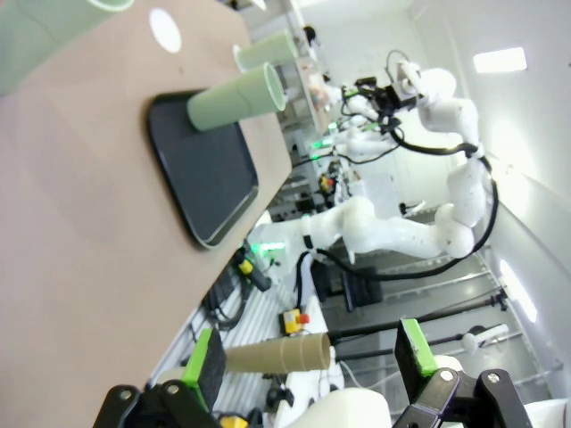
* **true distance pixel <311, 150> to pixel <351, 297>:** 65.3 in
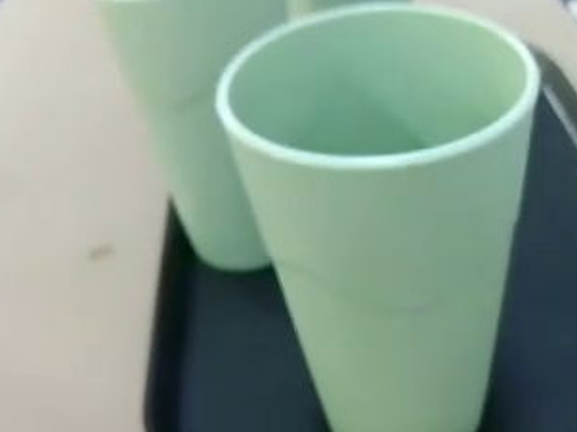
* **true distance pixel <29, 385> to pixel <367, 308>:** 8.6 in
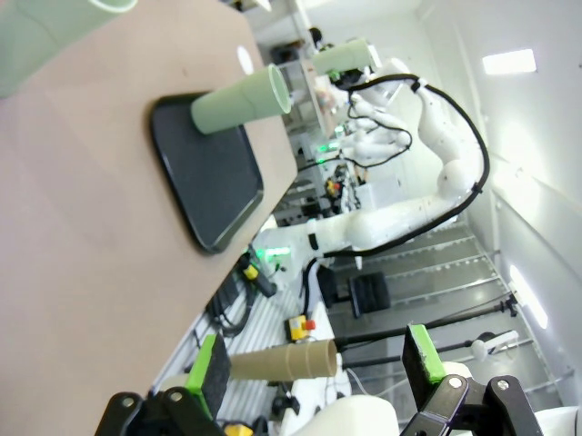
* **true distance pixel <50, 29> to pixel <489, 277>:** 190.1 in
